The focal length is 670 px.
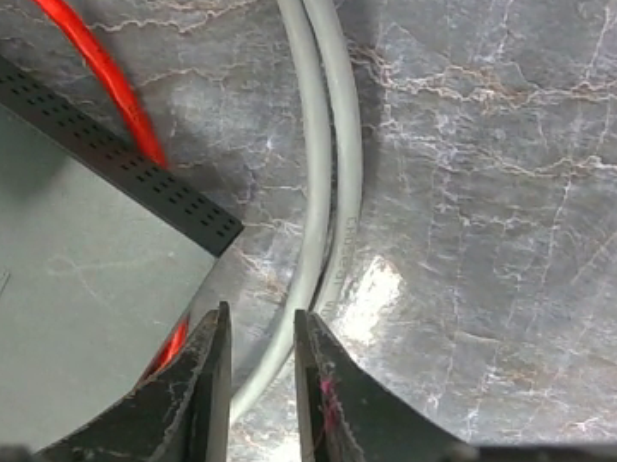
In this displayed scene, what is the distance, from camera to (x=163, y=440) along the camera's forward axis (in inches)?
3.15

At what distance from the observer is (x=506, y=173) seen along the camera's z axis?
0.581 feet

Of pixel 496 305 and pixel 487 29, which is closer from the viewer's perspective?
pixel 487 29

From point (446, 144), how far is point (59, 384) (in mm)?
126

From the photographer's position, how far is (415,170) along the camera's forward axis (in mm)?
180

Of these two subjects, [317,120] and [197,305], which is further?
[197,305]

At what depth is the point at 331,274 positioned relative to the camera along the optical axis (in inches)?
7.46

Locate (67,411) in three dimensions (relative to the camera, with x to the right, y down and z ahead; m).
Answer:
(-0.070, 0.052, 0.190)

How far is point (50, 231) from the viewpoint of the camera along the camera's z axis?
171 mm

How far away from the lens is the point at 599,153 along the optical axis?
0.562ft

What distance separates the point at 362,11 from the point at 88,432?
0.124 m

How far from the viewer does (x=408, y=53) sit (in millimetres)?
170

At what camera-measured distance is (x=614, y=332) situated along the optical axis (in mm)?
188

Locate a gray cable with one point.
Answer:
[309, 77]

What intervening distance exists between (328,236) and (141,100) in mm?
65

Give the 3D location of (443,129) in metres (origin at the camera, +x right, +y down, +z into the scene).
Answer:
(0.034, -0.026, 0.175)

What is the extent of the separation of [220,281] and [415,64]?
0.085m

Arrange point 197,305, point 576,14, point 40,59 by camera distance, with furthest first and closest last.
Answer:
1. point 197,305
2. point 40,59
3. point 576,14
